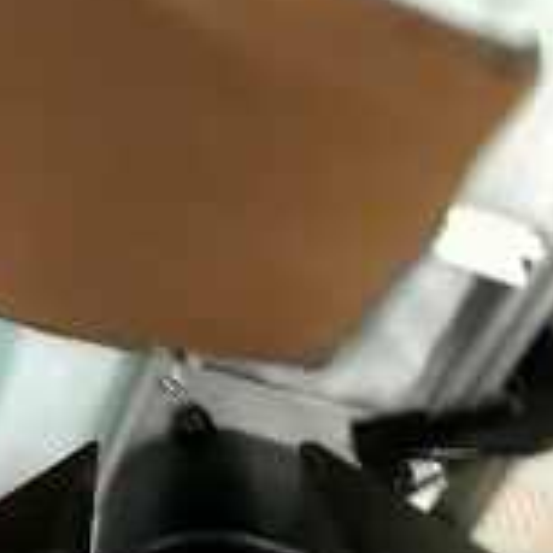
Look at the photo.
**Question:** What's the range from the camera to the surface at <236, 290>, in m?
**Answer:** 0.373

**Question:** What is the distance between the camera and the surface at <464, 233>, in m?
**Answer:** 0.391

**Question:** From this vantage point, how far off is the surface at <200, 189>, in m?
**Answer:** 0.351

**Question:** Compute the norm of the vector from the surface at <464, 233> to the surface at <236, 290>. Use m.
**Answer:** 0.108

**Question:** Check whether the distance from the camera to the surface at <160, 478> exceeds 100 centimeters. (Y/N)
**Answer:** N

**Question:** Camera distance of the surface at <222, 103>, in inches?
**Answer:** 13.2

